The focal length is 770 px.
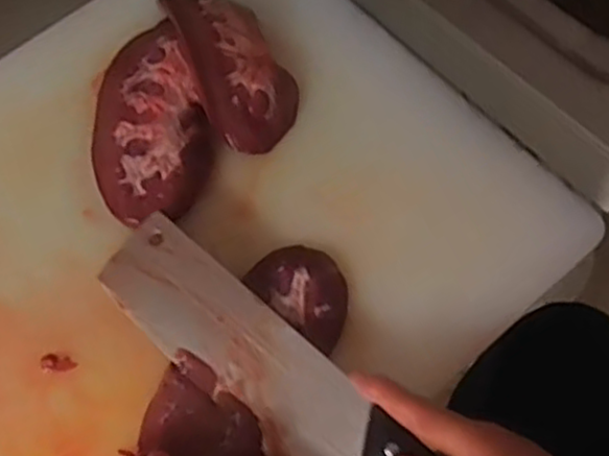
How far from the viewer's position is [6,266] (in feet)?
1.683

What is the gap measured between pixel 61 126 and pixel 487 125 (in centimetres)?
30.9

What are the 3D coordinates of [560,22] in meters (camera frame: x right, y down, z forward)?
(0.175, -0.141, 0.528)

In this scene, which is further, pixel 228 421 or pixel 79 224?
pixel 79 224

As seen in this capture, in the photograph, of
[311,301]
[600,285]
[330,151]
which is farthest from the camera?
[600,285]

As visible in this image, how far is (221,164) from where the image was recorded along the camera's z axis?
540mm

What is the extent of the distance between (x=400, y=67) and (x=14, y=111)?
28.8cm

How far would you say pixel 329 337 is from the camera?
0.478 metres

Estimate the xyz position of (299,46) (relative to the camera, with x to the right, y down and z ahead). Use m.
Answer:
(-0.004, -0.137, 0.582)

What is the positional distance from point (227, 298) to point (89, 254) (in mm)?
103

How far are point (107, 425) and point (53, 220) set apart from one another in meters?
0.148

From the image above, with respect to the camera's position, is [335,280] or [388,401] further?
[335,280]

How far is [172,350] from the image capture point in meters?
0.477

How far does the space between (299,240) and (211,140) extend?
97 mm

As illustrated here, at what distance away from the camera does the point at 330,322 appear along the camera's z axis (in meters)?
0.482

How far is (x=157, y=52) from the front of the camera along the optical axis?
0.569 meters

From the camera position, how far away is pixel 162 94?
55.1 centimetres

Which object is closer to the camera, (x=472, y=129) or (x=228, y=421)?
(x=228, y=421)

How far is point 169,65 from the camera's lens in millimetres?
561

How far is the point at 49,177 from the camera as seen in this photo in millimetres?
542

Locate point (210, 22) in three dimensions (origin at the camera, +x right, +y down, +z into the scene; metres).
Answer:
(-0.068, -0.149, 0.558)

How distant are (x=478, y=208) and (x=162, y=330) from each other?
231 mm

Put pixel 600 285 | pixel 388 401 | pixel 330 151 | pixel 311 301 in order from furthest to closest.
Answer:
pixel 600 285 > pixel 330 151 > pixel 311 301 > pixel 388 401
